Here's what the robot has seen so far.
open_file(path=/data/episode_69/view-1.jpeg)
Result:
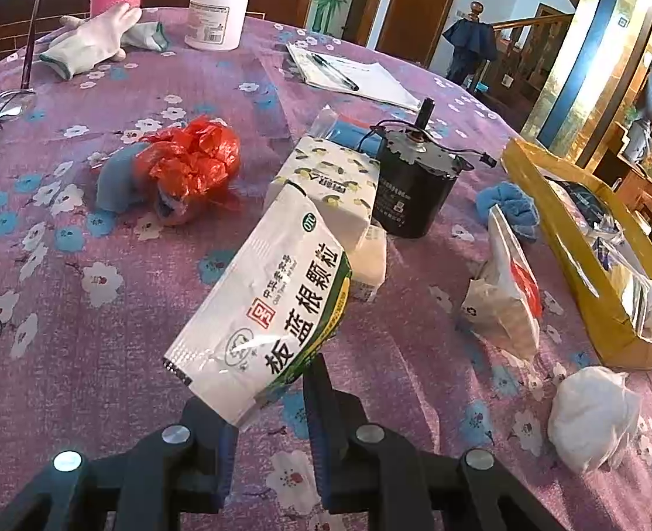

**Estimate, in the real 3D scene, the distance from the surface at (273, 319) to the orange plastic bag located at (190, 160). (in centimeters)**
12.7 cm

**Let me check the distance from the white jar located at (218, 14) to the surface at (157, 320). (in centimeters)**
46.4 cm

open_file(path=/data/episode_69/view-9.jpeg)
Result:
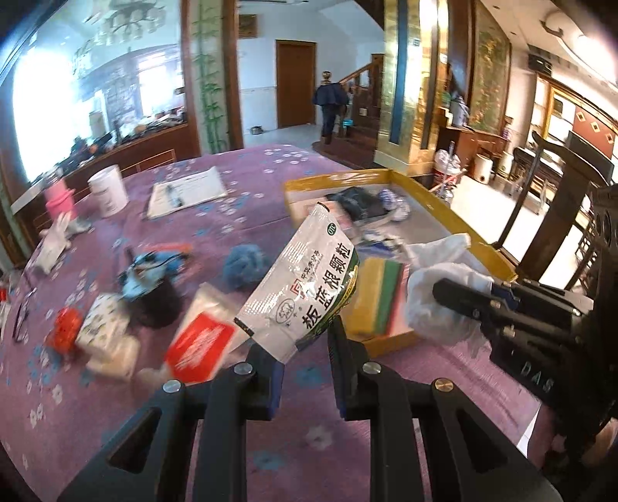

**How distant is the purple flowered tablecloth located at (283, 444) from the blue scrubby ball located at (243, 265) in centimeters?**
18.1 cm

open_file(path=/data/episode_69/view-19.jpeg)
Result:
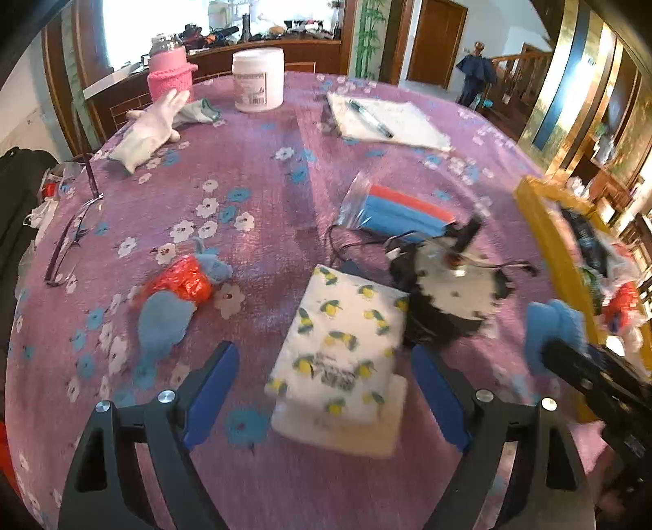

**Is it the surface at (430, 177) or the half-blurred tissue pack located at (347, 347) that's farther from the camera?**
The surface at (430, 177)

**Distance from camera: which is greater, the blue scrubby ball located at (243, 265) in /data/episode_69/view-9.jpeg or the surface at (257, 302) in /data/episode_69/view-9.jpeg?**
The blue scrubby ball located at (243, 265) in /data/episode_69/view-9.jpeg

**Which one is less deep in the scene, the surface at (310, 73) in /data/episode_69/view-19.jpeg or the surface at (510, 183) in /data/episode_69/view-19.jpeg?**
The surface at (510, 183) in /data/episode_69/view-19.jpeg

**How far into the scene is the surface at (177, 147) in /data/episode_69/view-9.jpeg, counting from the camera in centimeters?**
99.0 cm

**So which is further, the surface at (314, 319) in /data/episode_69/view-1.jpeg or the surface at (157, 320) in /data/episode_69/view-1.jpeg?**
The surface at (157, 320) in /data/episode_69/view-1.jpeg

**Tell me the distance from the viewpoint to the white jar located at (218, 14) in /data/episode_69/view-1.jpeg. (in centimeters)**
40.3 cm

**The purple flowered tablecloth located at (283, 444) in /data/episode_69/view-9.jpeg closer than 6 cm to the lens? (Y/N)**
N

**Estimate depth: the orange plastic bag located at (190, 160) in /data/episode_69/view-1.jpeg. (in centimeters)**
17.9 cm

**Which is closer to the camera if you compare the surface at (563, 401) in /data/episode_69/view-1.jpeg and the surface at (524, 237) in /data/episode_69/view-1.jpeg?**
The surface at (563, 401) in /data/episode_69/view-1.jpeg

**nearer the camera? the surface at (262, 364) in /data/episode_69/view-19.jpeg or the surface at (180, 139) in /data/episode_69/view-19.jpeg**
The surface at (262, 364) in /data/episode_69/view-19.jpeg

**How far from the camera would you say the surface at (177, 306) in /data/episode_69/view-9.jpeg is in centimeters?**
23.5 cm

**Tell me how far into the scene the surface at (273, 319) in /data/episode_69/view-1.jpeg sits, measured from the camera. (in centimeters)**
9.3 cm

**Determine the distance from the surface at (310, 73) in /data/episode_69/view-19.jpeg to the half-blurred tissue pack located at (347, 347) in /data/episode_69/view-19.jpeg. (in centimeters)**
59.0 cm

